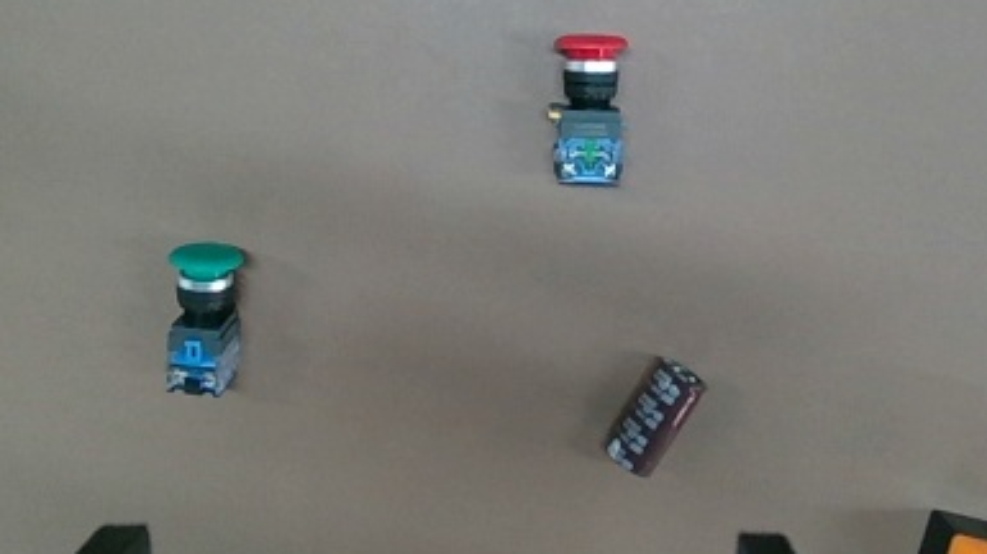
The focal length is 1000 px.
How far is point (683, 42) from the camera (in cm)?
54.1
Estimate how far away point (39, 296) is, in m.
0.567
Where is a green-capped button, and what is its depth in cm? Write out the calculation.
Pixel: (201, 262)
Edges: (170, 261), (244, 261)
Span in the image = 244 - 170 = 74 px
Real span ≈ 3.8 cm
Depth = focal length × real span / span in the image = 1000 × 3.8 / 74 = 51.4 cm
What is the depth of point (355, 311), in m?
0.566
